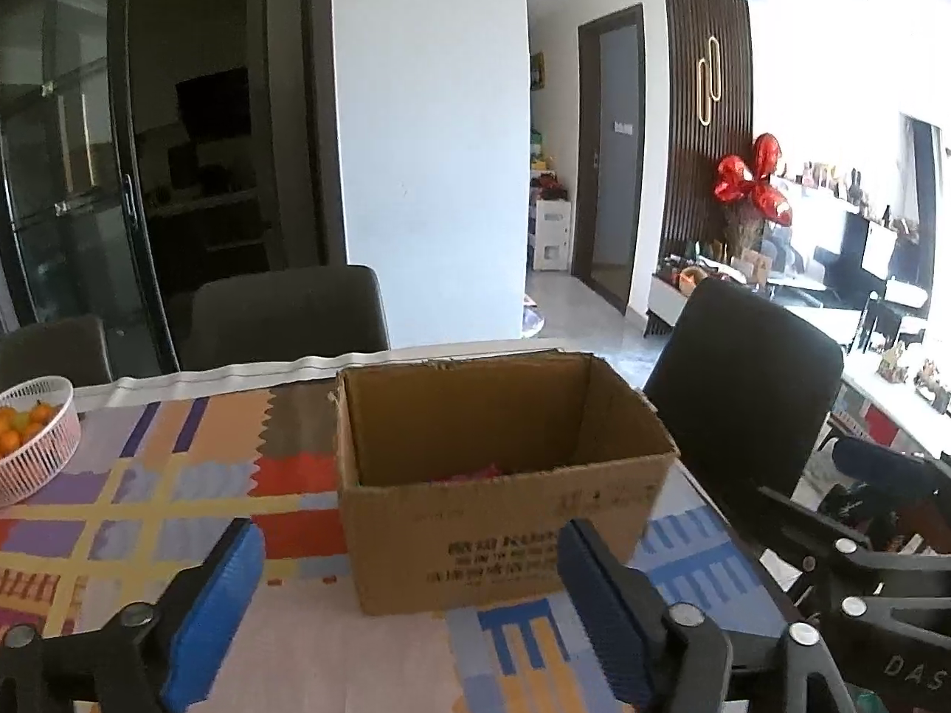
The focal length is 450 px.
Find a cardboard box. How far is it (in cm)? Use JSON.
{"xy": [577, 443], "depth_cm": 43.9}
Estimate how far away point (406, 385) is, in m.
0.386
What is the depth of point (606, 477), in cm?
26.9
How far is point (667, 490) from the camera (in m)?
0.438
